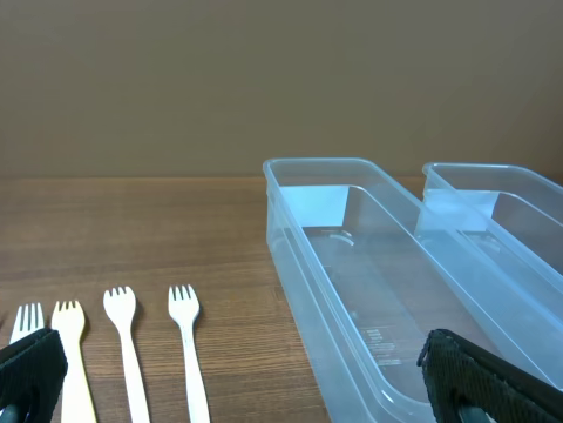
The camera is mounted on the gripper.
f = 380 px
Input: By how much does the camera's distance to the surface at (126,123) exceed its distance to the surface at (124,321) (centimetres)? Just the number.
Output: 23.4
Input: Depth reading at the surface at (526,86) (centimetres)? Just the number.
Output: 66.1
Input: How much farther away does the surface at (40,101) sit than the surface at (72,391) (centimetres)? Just the number.
Output: 25.3
Input: Pick the farther one: the surface at (121,98) or the surface at (321,327).
Output: surface at (121,98)
Input: What is the Euclidean distance between the surface at (124,321) and the surface at (72,391) (centimetres)? Just the number.
Output: 7.2
Input: How far is the surface at (40,101) to the surface at (126,123) (centimetres)? Just the number.
Output: 12.2
